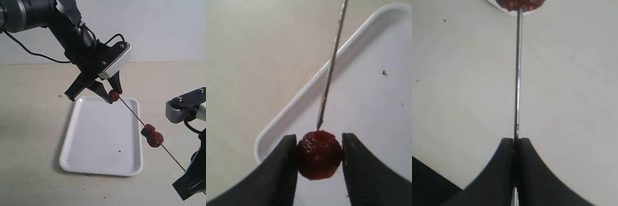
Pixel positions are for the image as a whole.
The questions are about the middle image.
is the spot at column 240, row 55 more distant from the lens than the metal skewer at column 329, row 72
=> yes
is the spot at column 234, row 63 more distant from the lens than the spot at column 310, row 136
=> yes
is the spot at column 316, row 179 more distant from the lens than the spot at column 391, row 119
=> no
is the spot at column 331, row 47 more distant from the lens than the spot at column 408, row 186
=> yes
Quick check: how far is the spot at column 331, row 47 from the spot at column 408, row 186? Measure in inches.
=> 8.0 inches
